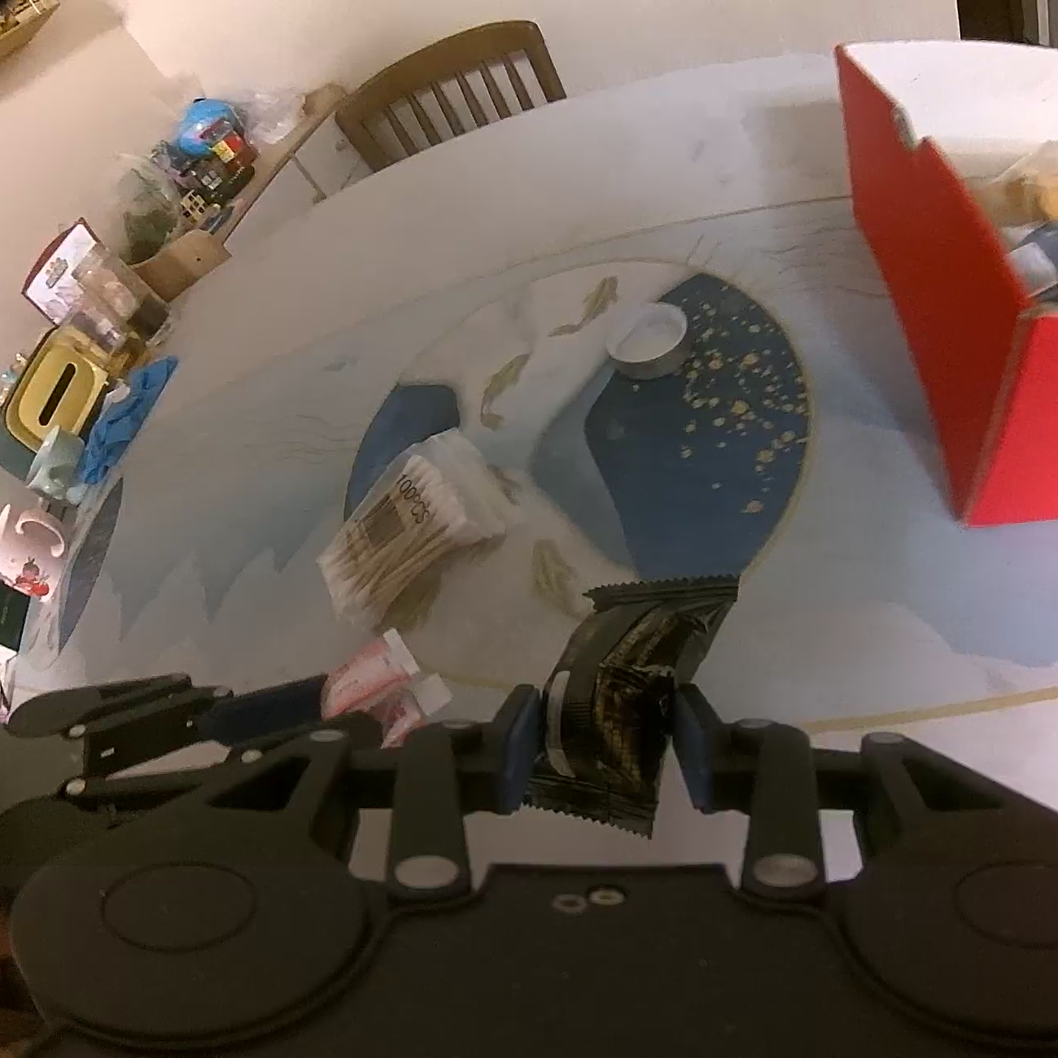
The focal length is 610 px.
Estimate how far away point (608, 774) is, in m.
0.12
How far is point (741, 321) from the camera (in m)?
0.27
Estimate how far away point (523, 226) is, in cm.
37.3
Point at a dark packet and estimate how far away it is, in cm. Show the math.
Pixel: (645, 637)
Edge pixels: (578, 816), (662, 581)
Apparent span = √((662 − 578)² + (816 − 581)²) = 250 px
True span ≈ 6.1 cm
Depth = focal length × true span ÷ apparent span = 610 × 6.1 ÷ 250 = 14.9 cm
